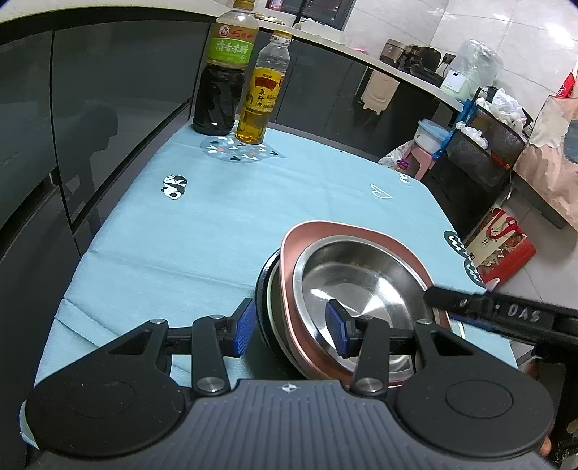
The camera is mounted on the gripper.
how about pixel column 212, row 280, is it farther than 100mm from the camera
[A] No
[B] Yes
[B] Yes

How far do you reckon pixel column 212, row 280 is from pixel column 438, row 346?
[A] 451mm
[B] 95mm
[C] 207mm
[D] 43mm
[C] 207mm

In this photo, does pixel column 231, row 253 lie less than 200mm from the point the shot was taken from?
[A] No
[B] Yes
[A] No

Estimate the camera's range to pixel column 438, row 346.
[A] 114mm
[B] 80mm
[B] 80mm

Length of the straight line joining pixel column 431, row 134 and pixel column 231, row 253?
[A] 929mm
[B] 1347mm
[B] 1347mm

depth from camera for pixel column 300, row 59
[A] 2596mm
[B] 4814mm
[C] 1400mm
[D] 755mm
[C] 1400mm

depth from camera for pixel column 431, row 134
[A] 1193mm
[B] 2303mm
[A] 1193mm

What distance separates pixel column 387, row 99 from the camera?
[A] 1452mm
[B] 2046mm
[A] 1452mm

